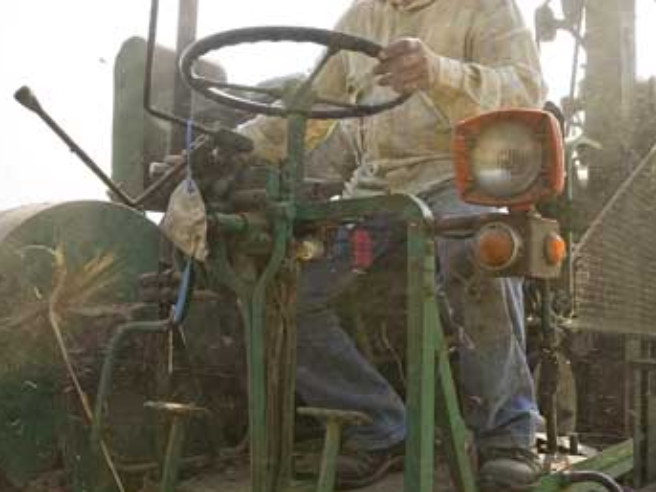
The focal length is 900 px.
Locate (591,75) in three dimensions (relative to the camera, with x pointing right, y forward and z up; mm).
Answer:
(1439, 4846, 927)

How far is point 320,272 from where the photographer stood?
2530 mm

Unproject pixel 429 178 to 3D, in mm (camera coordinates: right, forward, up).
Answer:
(307, 2705, 200)

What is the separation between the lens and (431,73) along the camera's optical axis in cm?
217

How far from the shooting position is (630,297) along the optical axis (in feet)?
12.5

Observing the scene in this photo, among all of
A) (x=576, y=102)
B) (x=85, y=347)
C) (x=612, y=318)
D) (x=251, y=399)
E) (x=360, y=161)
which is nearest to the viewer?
(x=251, y=399)

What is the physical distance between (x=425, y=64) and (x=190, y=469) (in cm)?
118

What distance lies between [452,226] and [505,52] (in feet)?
3.10

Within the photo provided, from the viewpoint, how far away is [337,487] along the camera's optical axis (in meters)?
2.23

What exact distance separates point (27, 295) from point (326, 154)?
4.36ft

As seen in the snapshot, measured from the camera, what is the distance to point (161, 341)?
2378 millimetres

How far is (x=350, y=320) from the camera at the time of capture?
2692mm

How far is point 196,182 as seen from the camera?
208 centimetres

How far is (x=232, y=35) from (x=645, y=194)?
8.24 ft

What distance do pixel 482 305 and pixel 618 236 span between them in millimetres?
1592

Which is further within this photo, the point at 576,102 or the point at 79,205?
the point at 576,102

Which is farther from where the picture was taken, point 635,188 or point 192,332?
point 635,188

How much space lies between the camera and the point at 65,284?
223 cm

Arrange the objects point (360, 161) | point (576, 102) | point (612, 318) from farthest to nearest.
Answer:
1. point (576, 102)
2. point (612, 318)
3. point (360, 161)

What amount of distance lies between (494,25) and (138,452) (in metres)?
1.57

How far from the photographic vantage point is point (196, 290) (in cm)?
240

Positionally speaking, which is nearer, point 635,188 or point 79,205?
point 79,205

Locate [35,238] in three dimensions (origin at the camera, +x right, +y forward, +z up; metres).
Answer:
(-0.68, 2.19, 0.02)
